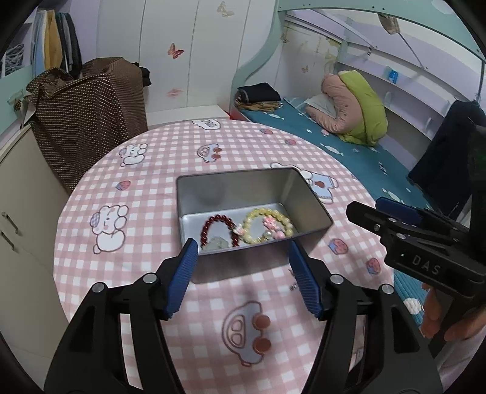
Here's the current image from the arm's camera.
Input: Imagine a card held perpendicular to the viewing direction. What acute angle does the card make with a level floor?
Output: 45 degrees.
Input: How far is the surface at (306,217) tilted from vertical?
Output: 1 degree.
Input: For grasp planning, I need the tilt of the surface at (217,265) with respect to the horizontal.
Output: 89 degrees.
